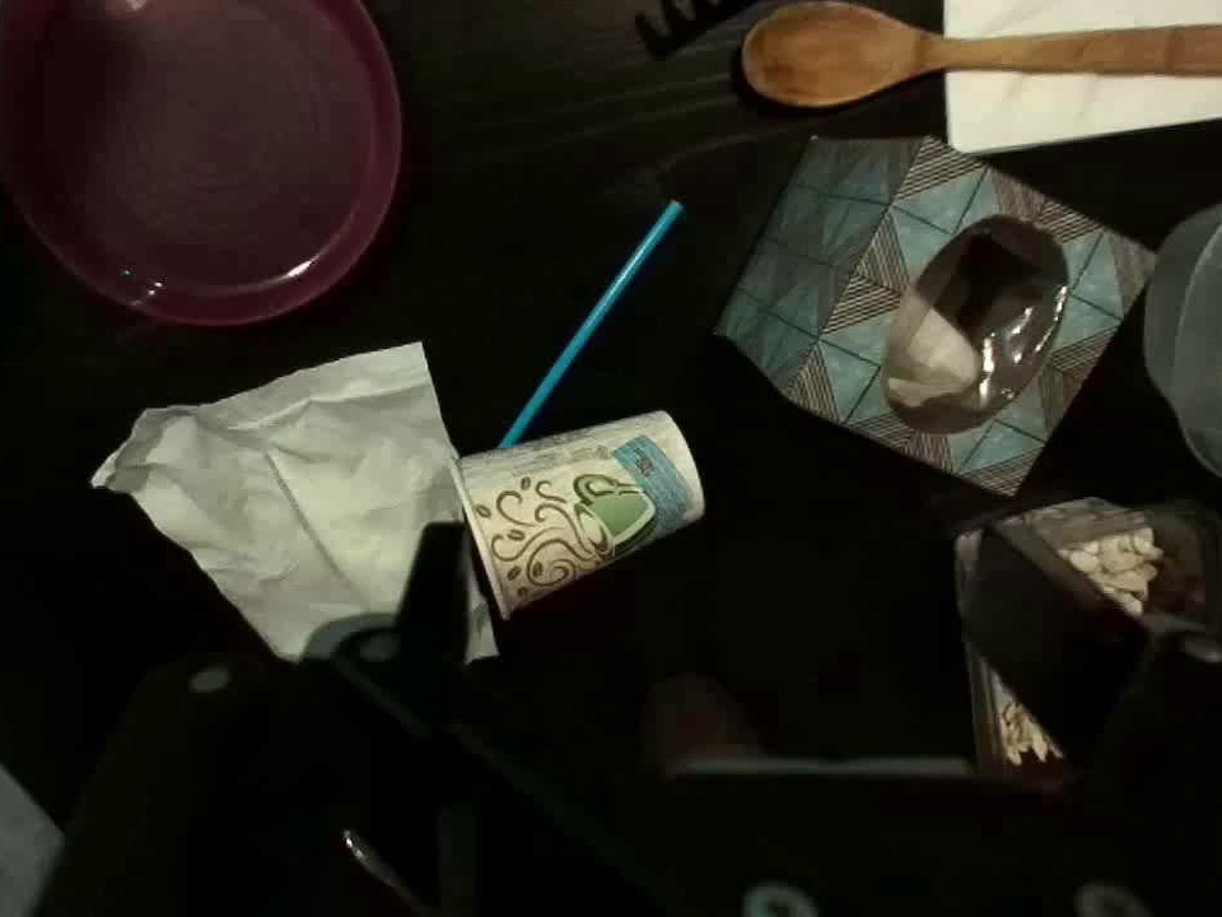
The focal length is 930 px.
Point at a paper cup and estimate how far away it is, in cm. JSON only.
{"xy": [581, 494], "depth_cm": 44.5}
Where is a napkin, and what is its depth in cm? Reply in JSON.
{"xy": [293, 475], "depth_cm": 49.4}
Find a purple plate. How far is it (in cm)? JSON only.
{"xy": [196, 125], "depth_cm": 44.4}
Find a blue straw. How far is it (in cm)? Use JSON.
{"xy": [671, 212], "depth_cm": 47.1}
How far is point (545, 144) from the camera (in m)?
0.460
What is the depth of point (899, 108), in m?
0.464
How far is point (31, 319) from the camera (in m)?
0.472
